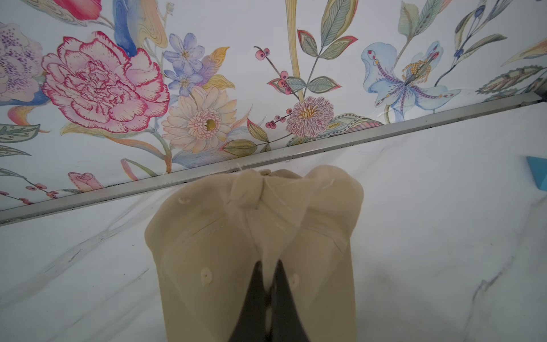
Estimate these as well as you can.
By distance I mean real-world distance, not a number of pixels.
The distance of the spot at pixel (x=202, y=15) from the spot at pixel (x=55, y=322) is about 41 cm.
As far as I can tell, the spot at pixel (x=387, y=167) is 32 cm from the camera.
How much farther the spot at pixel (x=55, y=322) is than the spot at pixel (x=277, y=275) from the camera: 17 cm.
